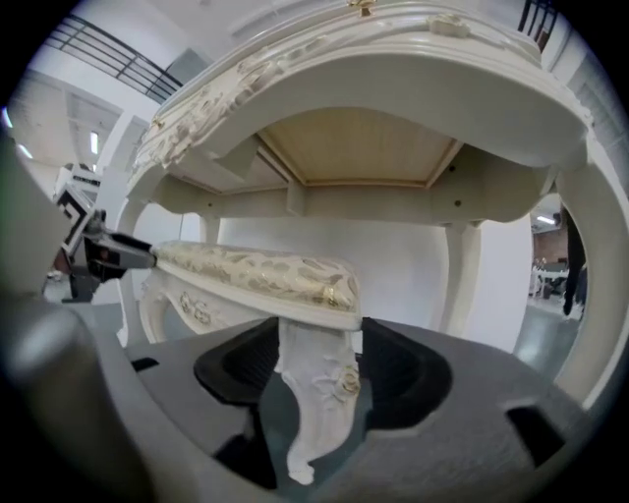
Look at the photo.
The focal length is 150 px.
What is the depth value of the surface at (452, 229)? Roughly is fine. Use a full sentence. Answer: The z-distance from the camera to the surface at (452, 229) is 29 centimetres.
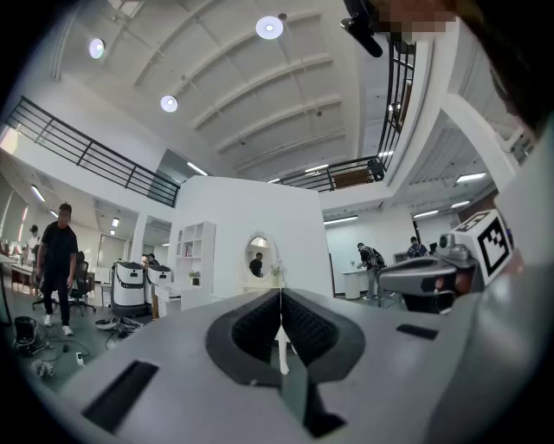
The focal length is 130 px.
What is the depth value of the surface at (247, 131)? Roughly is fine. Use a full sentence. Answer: The z-distance from the camera to the surface at (247, 131) is 436 centimetres.
